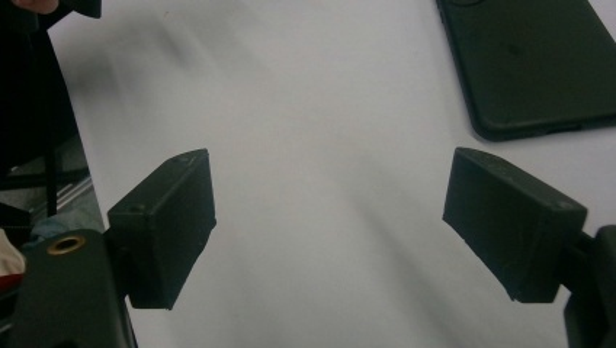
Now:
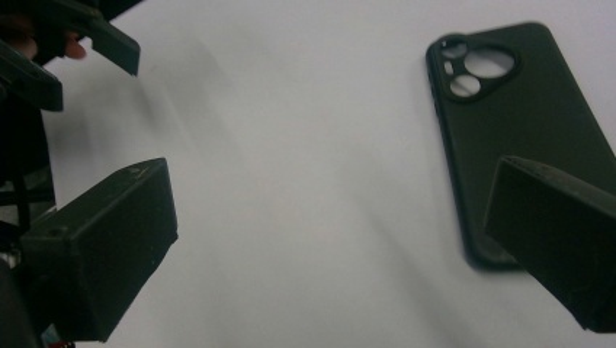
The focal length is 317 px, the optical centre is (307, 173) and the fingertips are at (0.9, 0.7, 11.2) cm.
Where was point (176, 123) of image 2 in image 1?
[204, 60]
